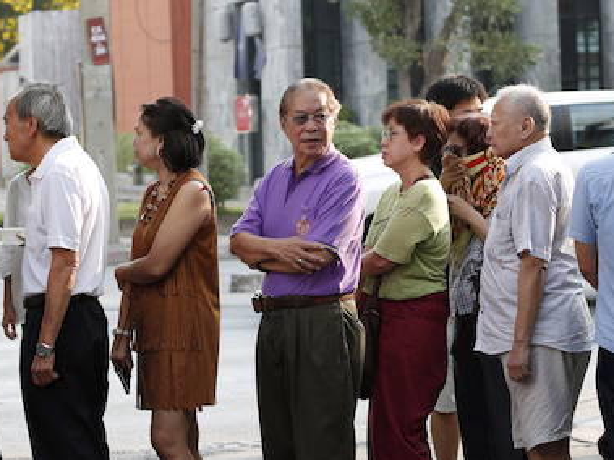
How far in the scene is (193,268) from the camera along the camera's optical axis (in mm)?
6824

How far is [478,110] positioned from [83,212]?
1.96m

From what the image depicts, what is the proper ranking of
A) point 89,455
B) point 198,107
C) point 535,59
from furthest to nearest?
1. point 535,59
2. point 198,107
3. point 89,455

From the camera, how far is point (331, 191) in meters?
6.90

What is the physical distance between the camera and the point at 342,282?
6849 millimetres

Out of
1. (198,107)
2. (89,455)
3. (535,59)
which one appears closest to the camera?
(89,455)

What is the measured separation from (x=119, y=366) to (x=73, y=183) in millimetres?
799

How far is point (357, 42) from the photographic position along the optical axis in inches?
1502

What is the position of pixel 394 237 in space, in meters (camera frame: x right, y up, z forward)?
(0.34, -0.03, 7.14)

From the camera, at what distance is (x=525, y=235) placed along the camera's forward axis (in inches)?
266

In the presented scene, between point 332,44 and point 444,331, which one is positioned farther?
point 332,44

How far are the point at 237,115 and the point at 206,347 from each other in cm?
2610

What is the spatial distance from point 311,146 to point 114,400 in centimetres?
593

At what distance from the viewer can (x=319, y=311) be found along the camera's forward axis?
6.83 m

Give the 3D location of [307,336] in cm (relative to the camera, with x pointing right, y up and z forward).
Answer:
(0, -39, 683)

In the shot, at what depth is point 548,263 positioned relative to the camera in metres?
6.81

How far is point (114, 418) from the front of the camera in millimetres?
11707

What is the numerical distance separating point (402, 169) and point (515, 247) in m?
0.70

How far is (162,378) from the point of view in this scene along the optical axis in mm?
6792

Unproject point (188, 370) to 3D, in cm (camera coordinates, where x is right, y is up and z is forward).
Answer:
(-44, -52, 678)

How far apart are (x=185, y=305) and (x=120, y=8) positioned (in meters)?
39.4

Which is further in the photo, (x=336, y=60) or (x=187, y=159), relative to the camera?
(x=336, y=60)
